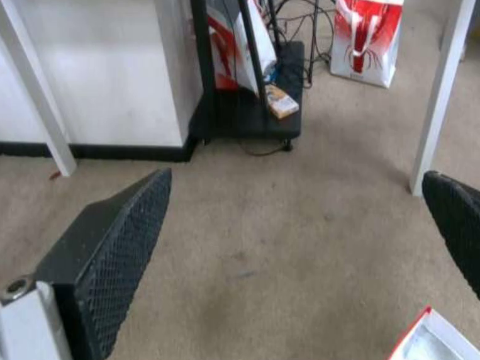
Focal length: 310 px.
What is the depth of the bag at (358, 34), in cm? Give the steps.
Actual span ~ 27.9 cm
Opposite edges: (334, 31), (398, 39)
Span in pixels = sqrt((398 - 334)**2 + (39 - 31)**2) = 64 px
Depth = focal length * actual span / span in pixels = 310 * 27.9 / 64 = 135.1 cm
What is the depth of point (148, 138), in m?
1.082
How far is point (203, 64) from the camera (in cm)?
105.3
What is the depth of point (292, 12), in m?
2.067
